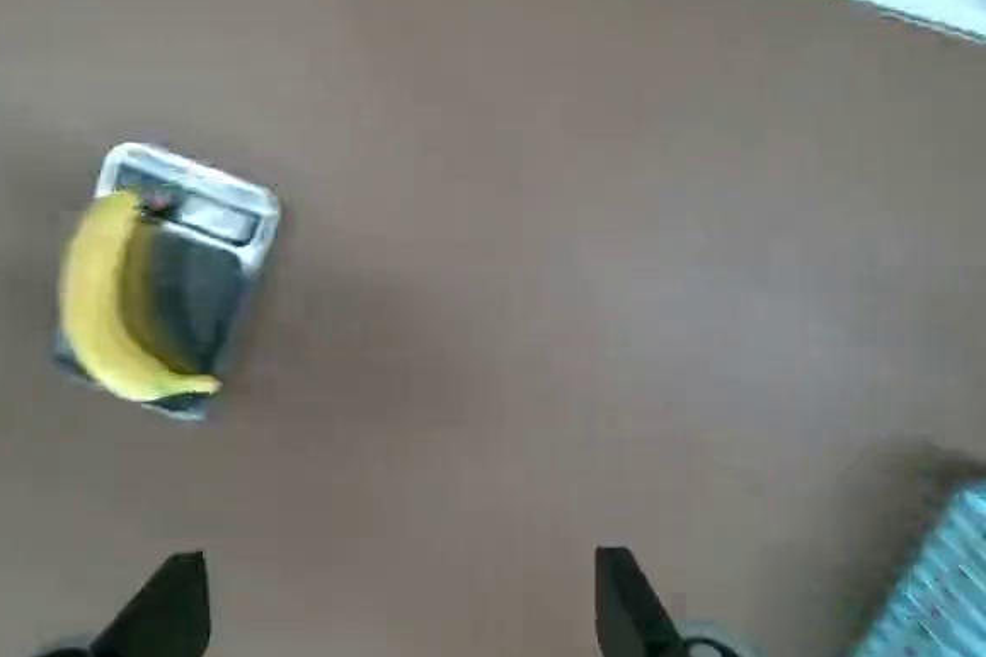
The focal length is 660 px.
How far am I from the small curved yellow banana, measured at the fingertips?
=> 43.0 cm
